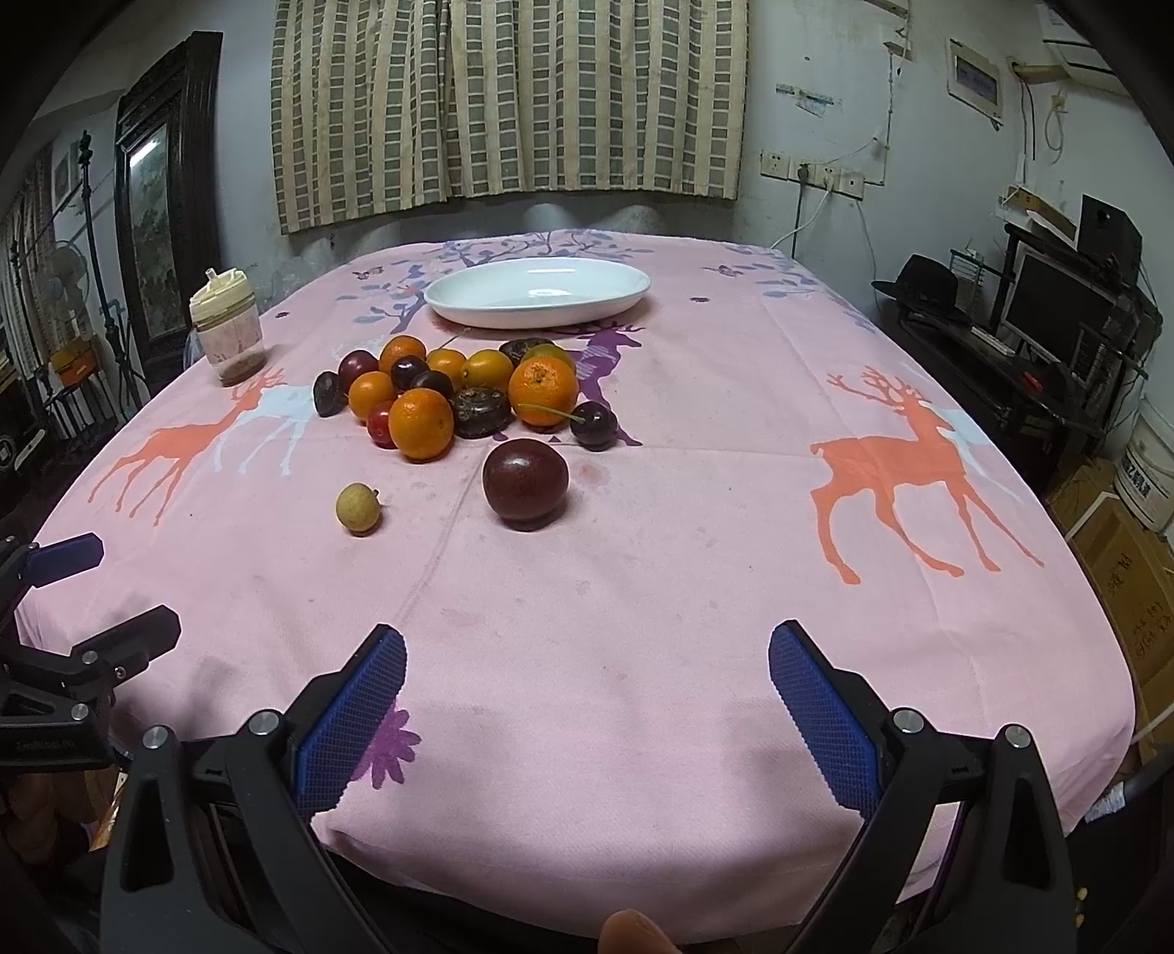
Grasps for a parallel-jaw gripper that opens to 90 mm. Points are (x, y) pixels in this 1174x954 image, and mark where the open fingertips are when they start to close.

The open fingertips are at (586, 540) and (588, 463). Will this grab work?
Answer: No

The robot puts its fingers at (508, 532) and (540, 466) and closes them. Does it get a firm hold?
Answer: Yes

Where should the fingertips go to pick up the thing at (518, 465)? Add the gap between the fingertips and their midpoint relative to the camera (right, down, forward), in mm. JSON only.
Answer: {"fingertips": [[461, 498], [594, 500]], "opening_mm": 67, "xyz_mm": [-32, 0, 221]}

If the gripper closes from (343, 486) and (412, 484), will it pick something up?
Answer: No

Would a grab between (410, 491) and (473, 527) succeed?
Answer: No

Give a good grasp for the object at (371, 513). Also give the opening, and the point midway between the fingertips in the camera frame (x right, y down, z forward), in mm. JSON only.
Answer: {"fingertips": [[323, 531], [397, 498]], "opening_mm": 45, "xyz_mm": [-122, 8, 218]}

